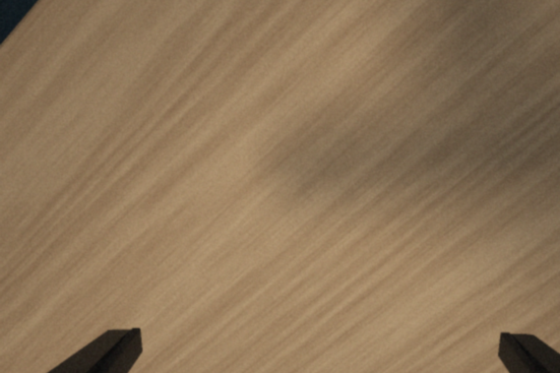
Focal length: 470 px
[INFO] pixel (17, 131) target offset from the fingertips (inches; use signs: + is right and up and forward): [-5.6, +1.5, +4.8]
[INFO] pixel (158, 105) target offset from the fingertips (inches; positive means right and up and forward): [-3.0, +2.0, +4.8]
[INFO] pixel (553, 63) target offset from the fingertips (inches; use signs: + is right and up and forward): [+4.1, +2.7, +4.8]
